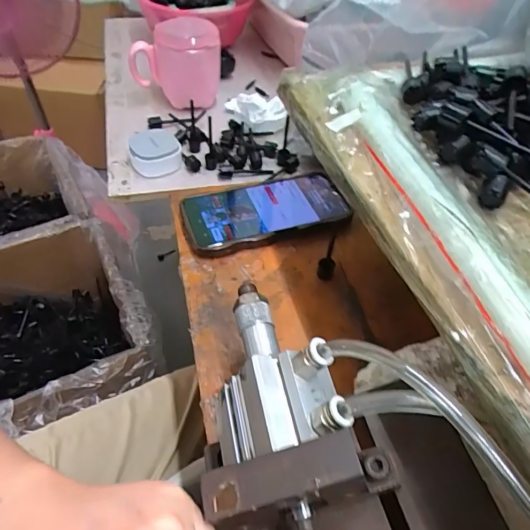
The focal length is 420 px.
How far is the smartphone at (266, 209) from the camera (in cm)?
42.5
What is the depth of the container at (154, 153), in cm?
47.4
